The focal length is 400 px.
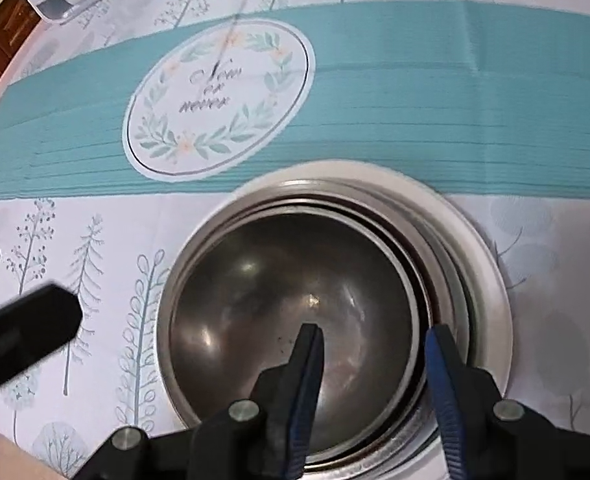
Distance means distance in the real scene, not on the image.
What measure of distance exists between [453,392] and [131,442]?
0.234ft

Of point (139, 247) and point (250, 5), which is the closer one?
point (139, 247)

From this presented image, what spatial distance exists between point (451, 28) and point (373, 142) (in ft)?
0.50

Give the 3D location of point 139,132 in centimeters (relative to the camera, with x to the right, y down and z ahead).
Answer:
(-15.9, -10.3, 36.5)

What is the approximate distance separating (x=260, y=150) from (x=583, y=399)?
29.4cm

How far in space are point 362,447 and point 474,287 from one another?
12.0 cm

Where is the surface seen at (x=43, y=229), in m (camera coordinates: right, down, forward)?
(-0.271, -0.009, 0.360)

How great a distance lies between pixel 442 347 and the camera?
0.10 m

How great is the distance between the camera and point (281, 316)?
0.18m

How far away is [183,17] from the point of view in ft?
1.42

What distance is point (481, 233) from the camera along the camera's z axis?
23.9cm

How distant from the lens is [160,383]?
26.4cm

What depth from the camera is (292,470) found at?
69 mm

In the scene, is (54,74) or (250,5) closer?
(250,5)

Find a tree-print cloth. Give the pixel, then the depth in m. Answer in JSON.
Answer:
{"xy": [502, 97], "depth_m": 0.271}

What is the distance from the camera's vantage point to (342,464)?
0.14m

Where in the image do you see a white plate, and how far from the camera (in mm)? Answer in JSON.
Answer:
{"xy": [493, 298], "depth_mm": 206}

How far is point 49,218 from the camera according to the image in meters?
0.36

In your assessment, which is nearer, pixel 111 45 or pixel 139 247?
pixel 139 247
